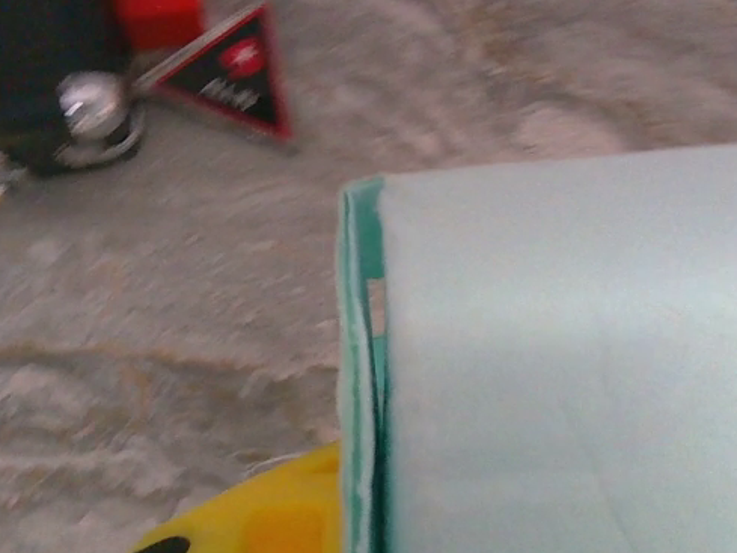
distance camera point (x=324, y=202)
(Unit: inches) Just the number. 9.9
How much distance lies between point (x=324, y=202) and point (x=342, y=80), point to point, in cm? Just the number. 5.5
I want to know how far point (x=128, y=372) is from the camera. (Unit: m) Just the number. 0.235
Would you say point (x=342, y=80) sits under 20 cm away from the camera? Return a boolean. false
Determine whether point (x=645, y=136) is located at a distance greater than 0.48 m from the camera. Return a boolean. false
